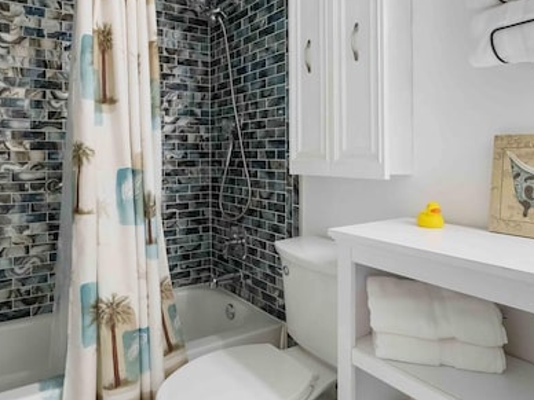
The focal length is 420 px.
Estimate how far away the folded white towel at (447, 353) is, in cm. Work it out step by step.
Endpoints: (372, 343), (506, 360)
Real span ≈ 36.1 cm
Span in pixels = √((506 − 372)² + (360 − 343)²) = 135 px
Distance = focal length × real span ÷ span in pixels = 420 × 36.1 ÷ 135 = 112.3 cm
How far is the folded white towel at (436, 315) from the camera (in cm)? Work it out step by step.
Endpoints: (367, 302), (503, 323)
Real span ≈ 37.2 cm
Span in pixels = √((503 − 367)² + (323 − 302)²) = 138 px
Distance = focal length × real span ÷ span in pixels = 420 × 37.2 ÷ 138 = 113.2 cm
